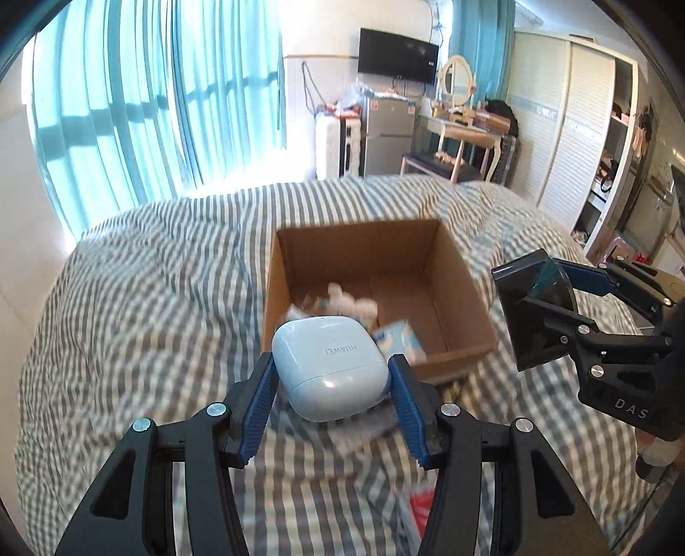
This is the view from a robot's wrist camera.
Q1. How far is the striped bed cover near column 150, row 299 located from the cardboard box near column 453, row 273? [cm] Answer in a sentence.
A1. The real-world distance between the striped bed cover near column 150, row 299 and the cardboard box near column 453, row 273 is approximately 40.3 cm.

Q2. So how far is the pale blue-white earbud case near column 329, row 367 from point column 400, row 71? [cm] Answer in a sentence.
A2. The distance from the pale blue-white earbud case near column 329, row 367 to point column 400, row 71 is 247.2 cm.

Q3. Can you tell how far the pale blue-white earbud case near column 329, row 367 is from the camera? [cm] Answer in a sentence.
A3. The distance from the camera to the pale blue-white earbud case near column 329, row 367 is 9.8 cm.

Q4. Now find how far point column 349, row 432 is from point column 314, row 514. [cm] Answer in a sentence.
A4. The real-world distance between point column 314, row 514 and point column 349, row 432 is approximately 10.0 cm.

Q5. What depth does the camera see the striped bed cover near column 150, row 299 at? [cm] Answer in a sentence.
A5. The distance between the lens and the striped bed cover near column 150, row 299 is 30.3 cm.

